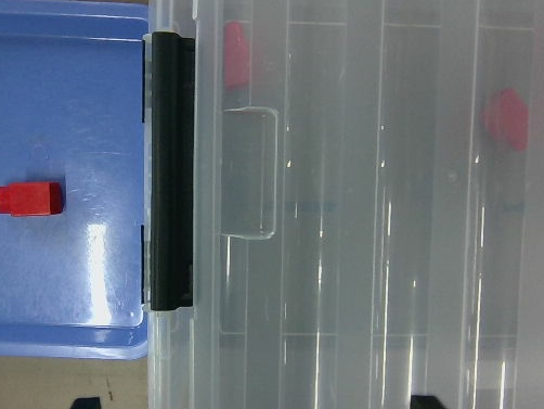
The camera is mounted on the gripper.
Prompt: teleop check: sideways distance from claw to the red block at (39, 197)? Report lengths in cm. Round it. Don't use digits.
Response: eighteen centimetres left

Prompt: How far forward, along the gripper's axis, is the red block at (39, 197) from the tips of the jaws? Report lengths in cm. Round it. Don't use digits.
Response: thirty-one centimetres

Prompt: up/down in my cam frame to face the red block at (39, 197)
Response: up

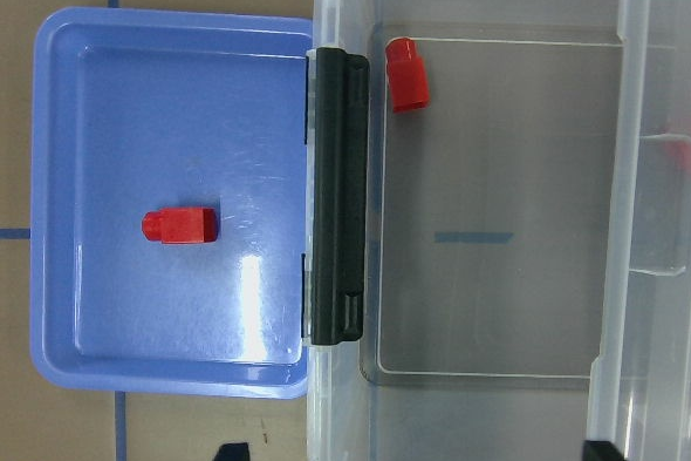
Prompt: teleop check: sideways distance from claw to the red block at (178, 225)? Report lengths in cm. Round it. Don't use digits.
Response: eighteen centimetres left

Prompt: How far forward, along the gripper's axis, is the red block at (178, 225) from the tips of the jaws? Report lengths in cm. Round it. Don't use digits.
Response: thirty-one centimetres

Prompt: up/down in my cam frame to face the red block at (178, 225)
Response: up

